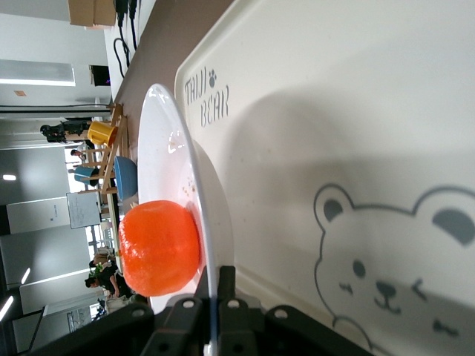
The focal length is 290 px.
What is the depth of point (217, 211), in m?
0.157
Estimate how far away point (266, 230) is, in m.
0.256
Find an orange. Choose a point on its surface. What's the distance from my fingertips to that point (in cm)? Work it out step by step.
Where the fingertips would meet: pixel (220, 283), depth ≈ 16.4 cm
Orange: pixel (159, 240), depth ≈ 19.1 cm
Forward = object depth - fingertip depth = 19.1 - 16.4 = 2.7 cm
Right of the fingertips ≈ -4.3 cm
Down from the fingertips ≈ -1.9 cm
Total distance = √(forward² + right² + down²) = √(2.7² + (-4.3)² + (-1.9)²) = 5.4 cm
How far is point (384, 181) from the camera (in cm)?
14.9
